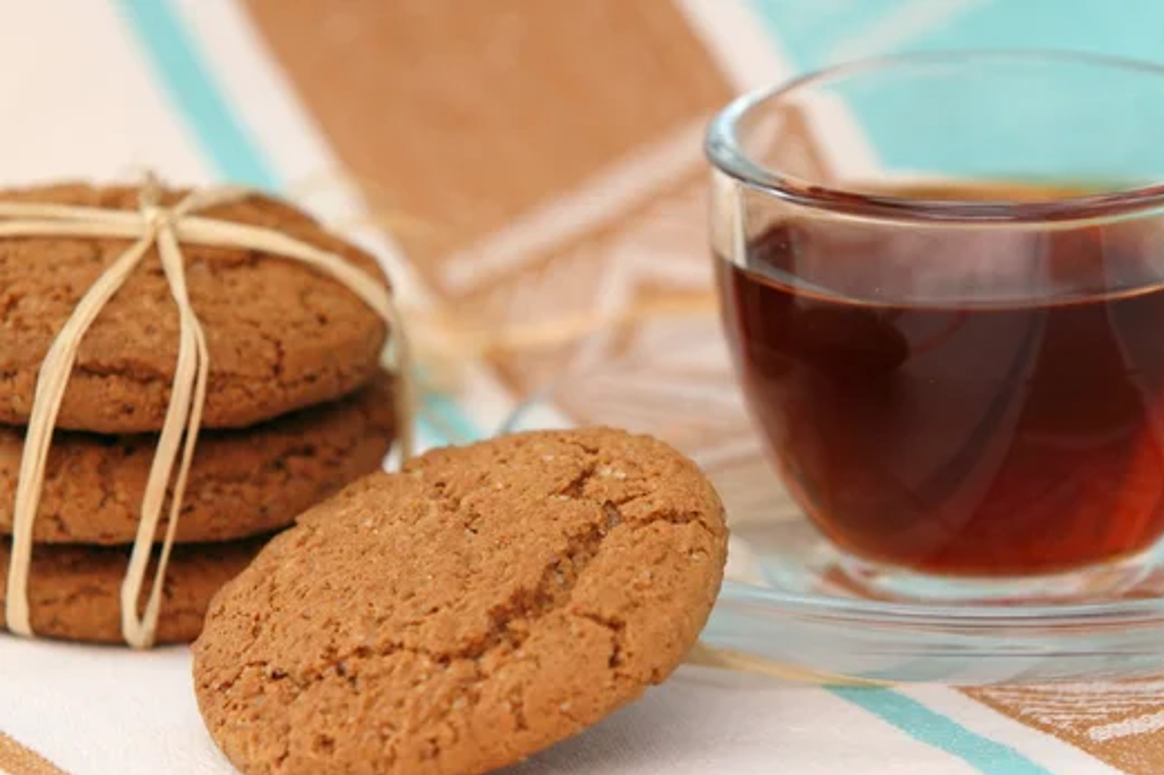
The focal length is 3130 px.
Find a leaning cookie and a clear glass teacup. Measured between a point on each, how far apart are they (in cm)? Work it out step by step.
Leaning cookie: at (459, 613), depth ~ 41.3 cm
Clear glass teacup: at (1004, 304), depth ~ 44.1 cm
Gap in the image plane ~ 8.6 cm
Depth gap = 44.1 - 41.3 = 2.8 cm
Straight-line distance = sqrt(gap in the image plane**2 + depth gap**2) = sqrt(8.6**2 + 2.8**2) = 9.0 cm
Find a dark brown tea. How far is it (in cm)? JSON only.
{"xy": [993, 380], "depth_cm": 44.7}
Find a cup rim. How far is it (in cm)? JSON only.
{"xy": [981, 211], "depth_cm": 43.3}
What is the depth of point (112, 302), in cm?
45.5
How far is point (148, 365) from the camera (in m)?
0.444
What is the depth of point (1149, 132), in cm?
51.0
